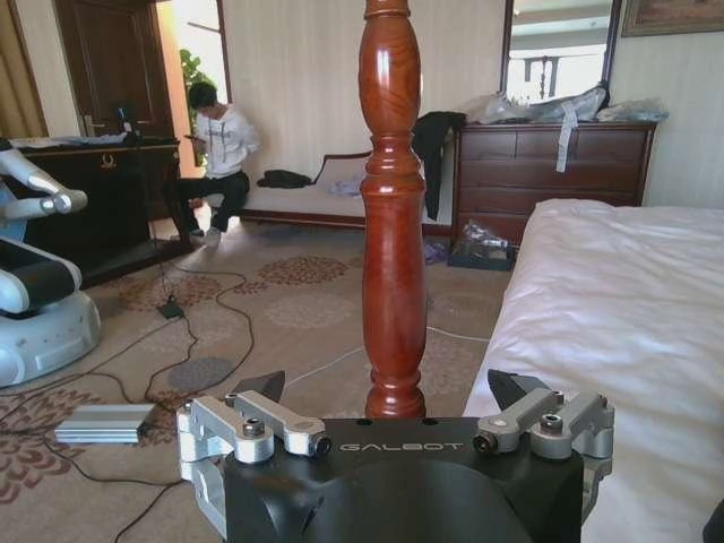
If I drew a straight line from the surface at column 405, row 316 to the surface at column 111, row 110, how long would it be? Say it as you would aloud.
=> four hundred thirty-two centimetres
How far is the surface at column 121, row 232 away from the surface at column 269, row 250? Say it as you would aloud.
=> one hundred one centimetres
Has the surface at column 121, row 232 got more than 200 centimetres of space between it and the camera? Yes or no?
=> yes
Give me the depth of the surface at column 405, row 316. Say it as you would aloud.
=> sixty-four centimetres
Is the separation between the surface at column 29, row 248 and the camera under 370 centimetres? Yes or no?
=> yes
